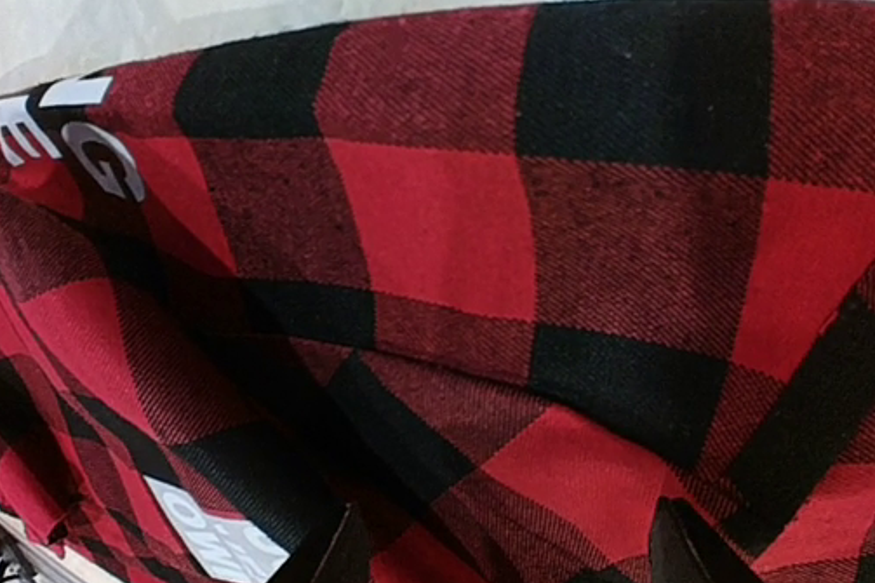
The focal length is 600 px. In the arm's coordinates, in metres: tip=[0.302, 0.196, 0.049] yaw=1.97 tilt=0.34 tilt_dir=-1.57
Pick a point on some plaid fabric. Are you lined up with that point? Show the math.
Plaid fabric: at (493, 277)
Going straight down, the gripper lands at: (544, 454)
Gap right in the image ~ -0.010 m
Gap up in the image ~ 0.037 m
Image right, in the arm's axes = (cos(yaw), sin(yaw)) = (cos(1.97), sin(1.97)) = (-0.389, 0.921)
Image up, in the arm's axes = (-sin(yaw), cos(yaw)) = (-0.921, -0.389)
Move = gap right * image right + gap up * image up = -0.010 * (-0.389, 0.921) + 0.037 * (-0.921, -0.389) = (-0.030, -0.024) m
New position = tip + move = (0.302, 0.196) + (-0.030, -0.024) = (0.272, 0.172) m
Length of the move = sqrt((-0.030)**2 + (-0.024)**2) = 0.038 m
Lined up (within 0.02 m)? 0.038 >= 0.02, so no
